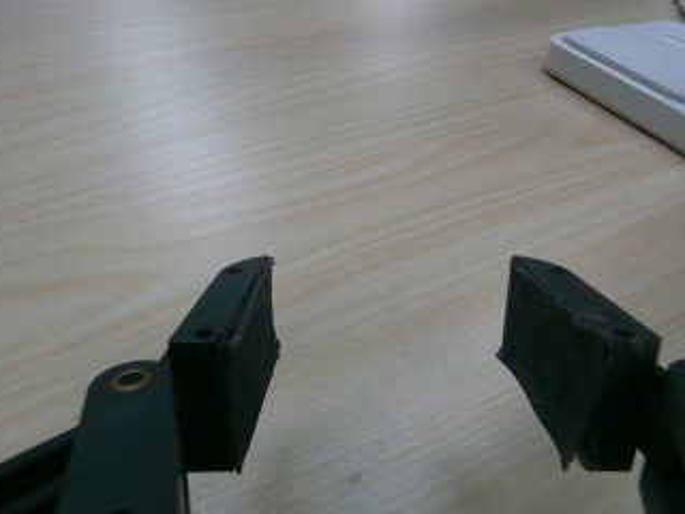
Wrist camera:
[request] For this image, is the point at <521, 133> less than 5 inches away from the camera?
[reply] No.
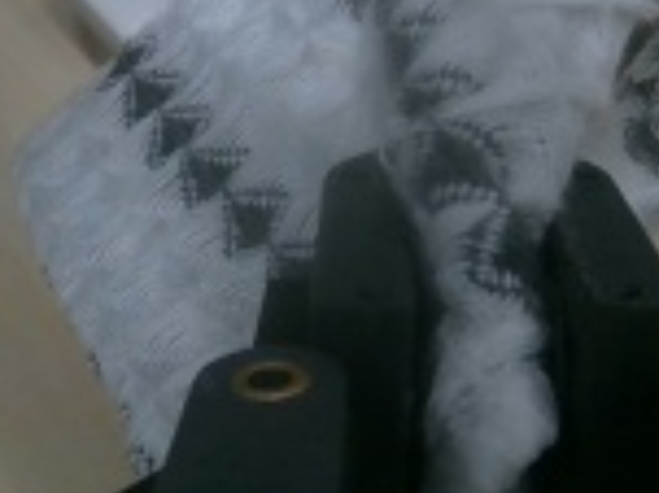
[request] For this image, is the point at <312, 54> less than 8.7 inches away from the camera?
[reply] Yes.
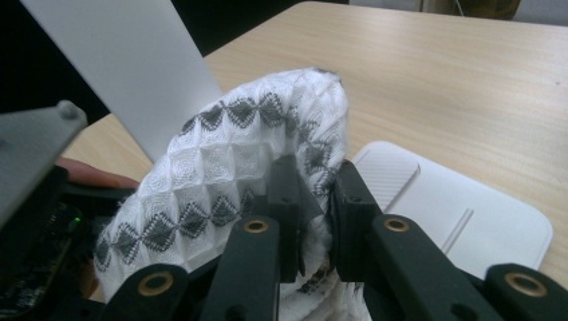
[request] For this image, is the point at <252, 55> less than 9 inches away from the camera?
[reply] No.
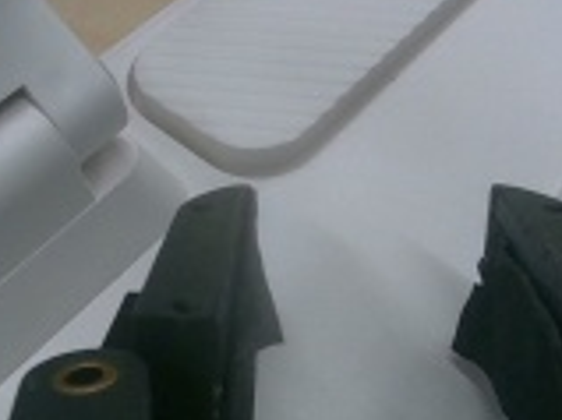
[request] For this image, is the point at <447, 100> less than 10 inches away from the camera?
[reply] Yes.
